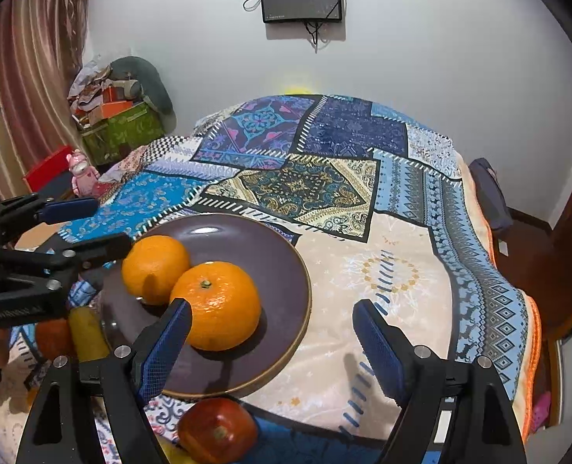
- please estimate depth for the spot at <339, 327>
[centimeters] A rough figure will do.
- About 18 cm from the camera.
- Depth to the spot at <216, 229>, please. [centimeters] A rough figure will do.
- About 26 cm from the camera.
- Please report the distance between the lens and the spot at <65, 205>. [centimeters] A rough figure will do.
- Looks like 13 cm.
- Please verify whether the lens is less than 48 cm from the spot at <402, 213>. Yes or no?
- Yes
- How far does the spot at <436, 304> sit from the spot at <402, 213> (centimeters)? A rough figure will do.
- Approximately 19 cm.
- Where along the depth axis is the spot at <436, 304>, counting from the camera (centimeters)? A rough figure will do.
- About 16 cm from the camera.
